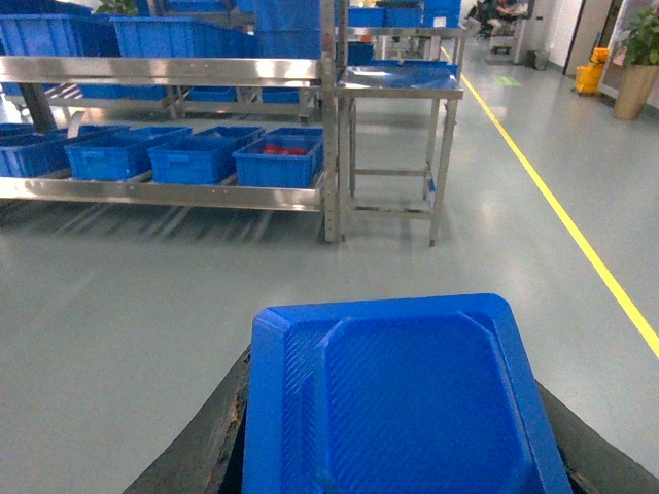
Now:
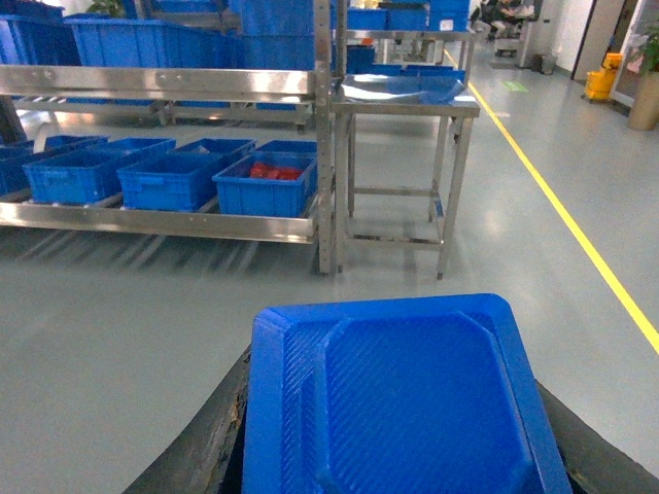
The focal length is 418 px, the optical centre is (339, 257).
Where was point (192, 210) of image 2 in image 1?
[214, 183]
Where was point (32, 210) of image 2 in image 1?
[72, 186]
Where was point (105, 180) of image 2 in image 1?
[136, 160]
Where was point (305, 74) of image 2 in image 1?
[313, 62]
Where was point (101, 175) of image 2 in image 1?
[132, 155]
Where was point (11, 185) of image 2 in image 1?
[53, 165]
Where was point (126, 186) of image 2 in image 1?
[155, 163]
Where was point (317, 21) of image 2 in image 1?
[323, 16]
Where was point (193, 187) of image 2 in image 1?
[214, 164]
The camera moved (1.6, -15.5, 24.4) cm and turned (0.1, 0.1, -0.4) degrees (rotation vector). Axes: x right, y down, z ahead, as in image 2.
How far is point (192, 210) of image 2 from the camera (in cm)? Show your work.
Match in image 1: (214, 183)
Lens distortion: small
With the camera's turn undone = (214, 183) rotated by (-0.1, -0.1, 0.4) degrees = (214, 183)
Disparity in y = 183 - 210 = -27 px
Pixels from centre = 183 - 257 = -74 px
Depth = (focal length * move down - pixels from centre * move ahead) / disparity = (418 * (-15.5) - (-74) * 24.4) / (-27) = (-6479 - (-1805.6)) / (-27) = -4673.4 / (-27) = 173.1 cm
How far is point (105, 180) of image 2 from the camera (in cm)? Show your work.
Match in image 1: (136, 160)
Lens distortion: small
With the camera's turn undone = (136, 160) rotated by (-0.1, -0.1, 0.4) degrees = (136, 159)
Disparity in x = 136 - 105 = 31 px
Pixels from centre = 136 - 339 = -203 px
Depth = (focal length * move right - pixels from centre * move ahead) / disparity = (418 * 1.6 - (-203) * 24.4) / 31 = (668.8 - (-4953.2)) / 31 = 5622 / 31 = 181.4 cm
